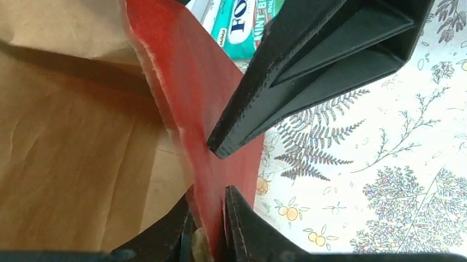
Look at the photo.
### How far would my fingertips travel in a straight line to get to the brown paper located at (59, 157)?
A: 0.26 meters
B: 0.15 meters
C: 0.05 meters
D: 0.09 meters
B: 0.15 meters

